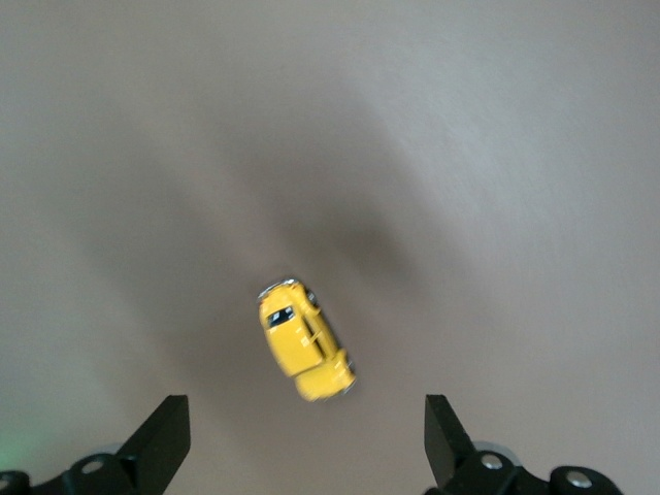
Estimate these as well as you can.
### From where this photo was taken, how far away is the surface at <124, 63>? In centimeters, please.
33

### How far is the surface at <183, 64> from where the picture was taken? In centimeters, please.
32

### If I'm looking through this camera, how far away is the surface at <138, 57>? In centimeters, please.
32

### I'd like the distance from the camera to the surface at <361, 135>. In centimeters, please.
31

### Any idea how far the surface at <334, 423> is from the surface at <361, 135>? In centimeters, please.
26

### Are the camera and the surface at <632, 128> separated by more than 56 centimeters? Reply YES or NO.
NO

